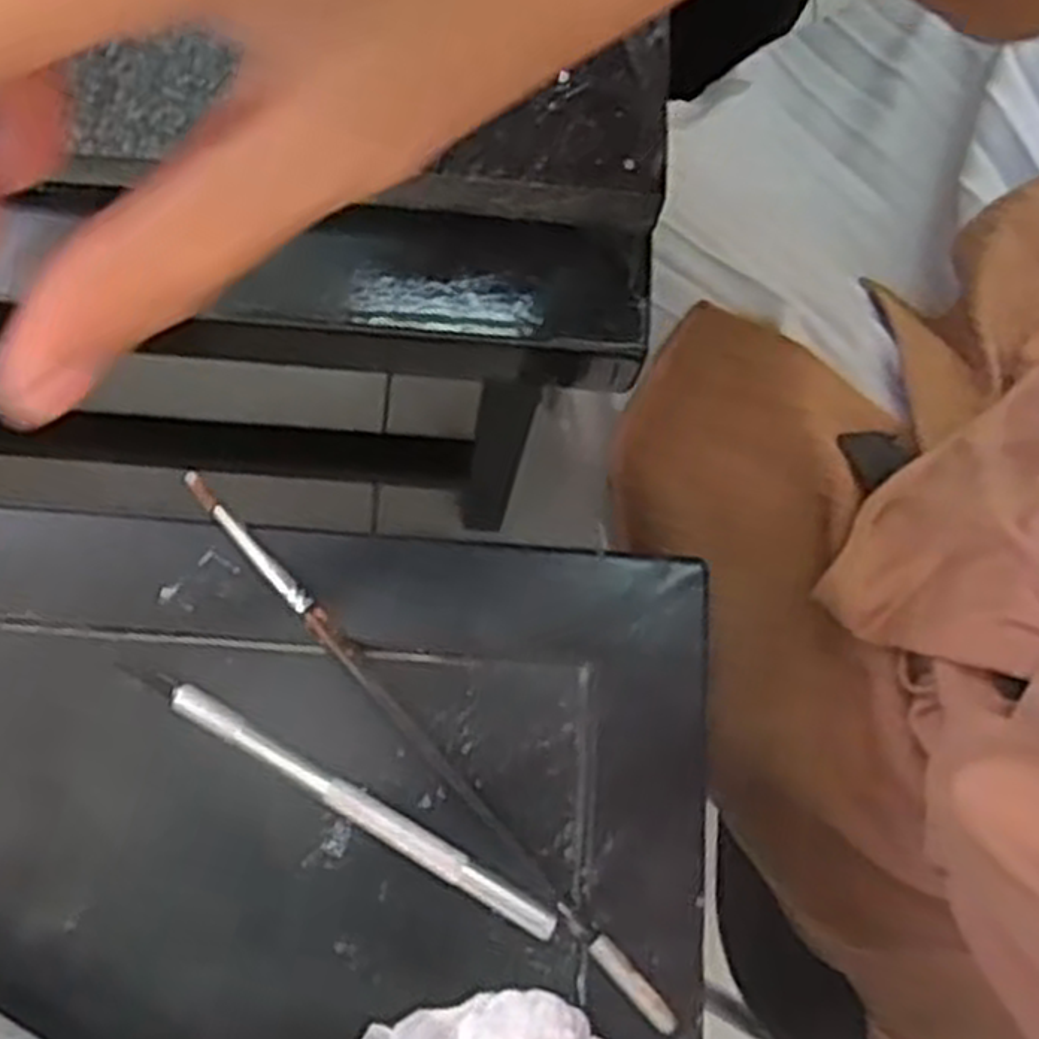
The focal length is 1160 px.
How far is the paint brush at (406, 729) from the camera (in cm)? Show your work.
Opposite edges: (186, 485), (675, 1038)
Actual span across the view ≈ 20.2 cm
Span in the image = √((675 − 186)² + (1038 − 485)²) = 738 px
Depth = focal length × actual span ÷ span in the image = 1160 × 20.2 ÷ 738 = 31.8 cm
